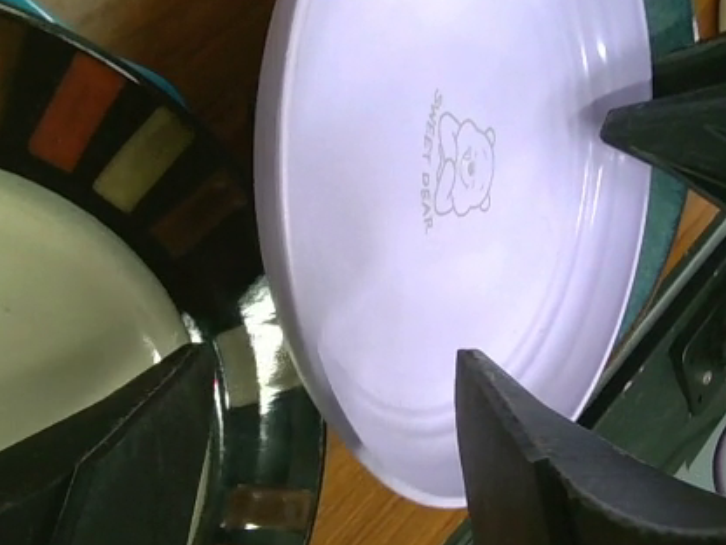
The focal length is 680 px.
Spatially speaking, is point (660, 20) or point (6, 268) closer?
point (6, 268)

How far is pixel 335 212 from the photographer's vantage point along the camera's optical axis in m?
0.186

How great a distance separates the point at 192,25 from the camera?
20.9cm

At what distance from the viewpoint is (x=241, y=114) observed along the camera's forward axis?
0.742 feet

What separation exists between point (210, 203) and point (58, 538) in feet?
0.362

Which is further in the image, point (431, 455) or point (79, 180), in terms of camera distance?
point (431, 455)

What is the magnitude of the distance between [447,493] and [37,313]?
0.124m

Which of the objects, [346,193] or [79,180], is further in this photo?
[346,193]

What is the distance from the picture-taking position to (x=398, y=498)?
32.2cm

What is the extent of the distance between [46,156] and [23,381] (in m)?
0.054

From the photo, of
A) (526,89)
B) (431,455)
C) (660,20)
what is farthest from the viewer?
(660,20)

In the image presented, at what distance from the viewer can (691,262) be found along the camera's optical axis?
451 mm

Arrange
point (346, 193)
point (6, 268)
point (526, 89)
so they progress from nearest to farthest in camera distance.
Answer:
1. point (6, 268)
2. point (346, 193)
3. point (526, 89)

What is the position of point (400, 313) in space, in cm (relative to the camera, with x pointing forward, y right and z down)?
(21.0, 1.2, 1.2)

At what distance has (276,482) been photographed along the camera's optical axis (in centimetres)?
20.2

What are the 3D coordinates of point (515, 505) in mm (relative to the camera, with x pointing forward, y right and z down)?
(90, 20, 31)

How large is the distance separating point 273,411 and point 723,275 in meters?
0.385

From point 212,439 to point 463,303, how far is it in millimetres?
94

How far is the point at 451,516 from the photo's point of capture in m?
0.351

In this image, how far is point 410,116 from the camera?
0.679 feet

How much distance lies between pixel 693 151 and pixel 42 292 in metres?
0.215

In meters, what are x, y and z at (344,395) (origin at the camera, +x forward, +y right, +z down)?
(0.188, -0.005, 0.033)

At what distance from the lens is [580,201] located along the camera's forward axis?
0.895 feet
